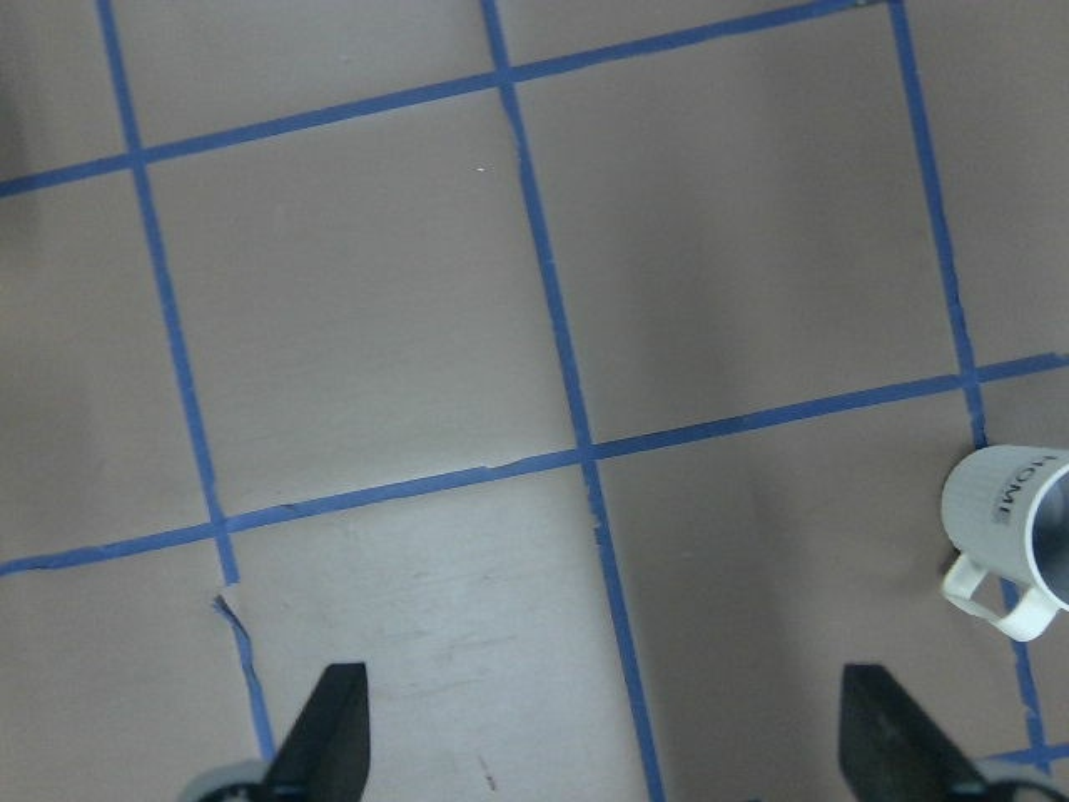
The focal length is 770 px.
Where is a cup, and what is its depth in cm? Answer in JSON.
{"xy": [1004, 493], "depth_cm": 41.1}
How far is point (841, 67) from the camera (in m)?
0.47
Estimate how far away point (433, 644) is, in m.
0.49
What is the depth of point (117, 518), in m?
0.50
